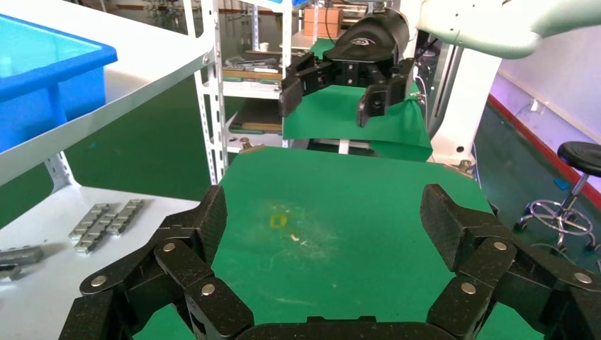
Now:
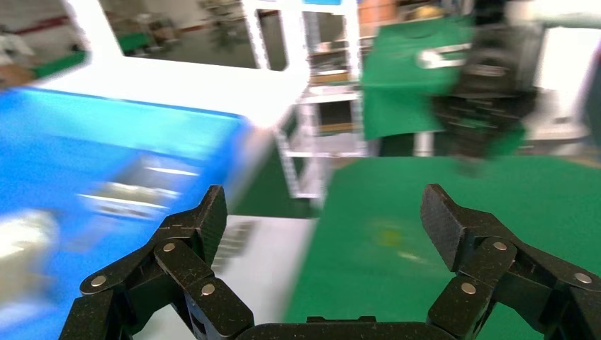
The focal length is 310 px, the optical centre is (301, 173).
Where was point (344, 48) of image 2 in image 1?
[281, 52]
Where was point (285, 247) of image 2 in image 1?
hidden
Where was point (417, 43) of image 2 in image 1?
hidden
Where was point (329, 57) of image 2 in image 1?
[265, 56]
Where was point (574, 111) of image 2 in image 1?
[471, 141]
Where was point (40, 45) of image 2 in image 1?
out of view
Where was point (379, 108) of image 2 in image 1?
[303, 110]
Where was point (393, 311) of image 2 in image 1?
[266, 287]
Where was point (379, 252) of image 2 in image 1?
[266, 233]
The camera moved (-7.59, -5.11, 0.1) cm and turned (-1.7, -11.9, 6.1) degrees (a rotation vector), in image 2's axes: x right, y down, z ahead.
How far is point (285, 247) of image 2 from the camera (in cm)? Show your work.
Match in image 1: hidden, so can't triangulate
Depth ≈ 72.3 cm
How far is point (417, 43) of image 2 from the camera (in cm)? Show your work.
Match in image 1: hidden, so can't triangulate
Depth ≈ 159.8 cm
